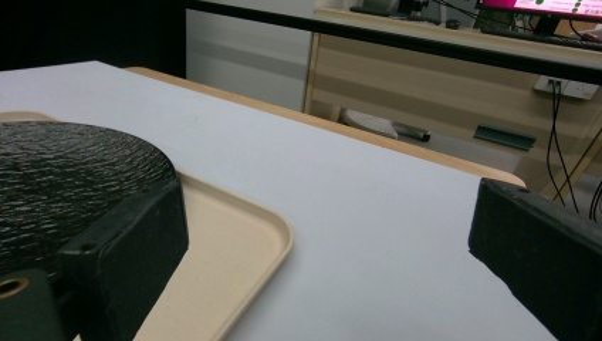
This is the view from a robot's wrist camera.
**Question:** Kindly provide the distance between the surface at x=152, y=115 and the plate seen at x=63, y=171.
**Answer:** 18.1 centimeters

**Question:** How far is the plate seen at x=63, y=171 from me, looking through this camera?
**Answer:** 26.5 centimeters

**Question:** Let me know the depth of the surface at x=75, y=199.
**Answer:** 24.0 centimeters

**Question:** How much deeper does the surface at x=509, y=66 sit in the image than the surface at x=277, y=171?
**Answer:** 56.9 centimeters

**Question:** Quick one: depth of the surface at x=337, y=294?
**Answer:** 20.9 centimeters

